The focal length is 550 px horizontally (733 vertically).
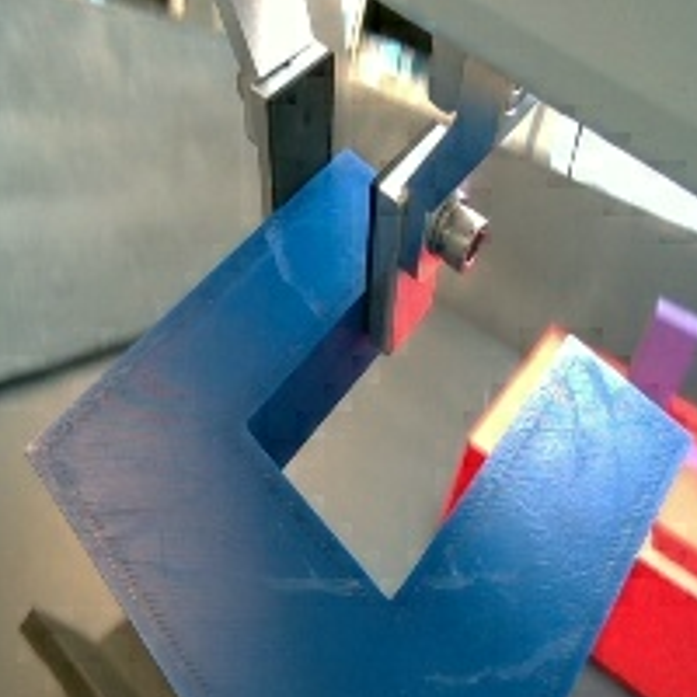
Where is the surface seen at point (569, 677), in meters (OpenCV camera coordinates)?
(0.055, 0.061, 0.135)

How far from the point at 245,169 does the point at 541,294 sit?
0.31 metres

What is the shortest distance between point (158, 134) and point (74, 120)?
7.2cm

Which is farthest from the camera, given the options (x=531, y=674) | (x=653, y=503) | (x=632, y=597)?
(x=632, y=597)

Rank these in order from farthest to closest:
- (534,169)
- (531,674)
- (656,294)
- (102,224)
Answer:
(534,169), (656,294), (102,224), (531,674)

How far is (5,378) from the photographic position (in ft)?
0.95

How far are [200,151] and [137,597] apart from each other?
38.0cm

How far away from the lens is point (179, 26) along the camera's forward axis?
49.0 cm

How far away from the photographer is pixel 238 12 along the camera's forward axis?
0.17 metres

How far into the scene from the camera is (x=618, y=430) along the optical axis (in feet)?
0.55

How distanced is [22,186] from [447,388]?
13.35 inches

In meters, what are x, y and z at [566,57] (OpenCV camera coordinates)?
(0.036, -0.036, 0.093)

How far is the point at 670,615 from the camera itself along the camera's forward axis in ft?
0.85

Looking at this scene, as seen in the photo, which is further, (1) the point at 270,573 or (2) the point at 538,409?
(2) the point at 538,409

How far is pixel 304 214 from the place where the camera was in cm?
20.0

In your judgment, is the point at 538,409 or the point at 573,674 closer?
the point at 573,674

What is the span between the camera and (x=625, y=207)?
0.52 m

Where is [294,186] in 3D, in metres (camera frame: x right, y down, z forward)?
(-0.021, -0.046, 0.207)

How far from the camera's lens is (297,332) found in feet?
0.58

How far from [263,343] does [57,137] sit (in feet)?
0.89

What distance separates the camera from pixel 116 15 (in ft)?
1.42

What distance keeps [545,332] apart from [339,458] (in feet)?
1.01
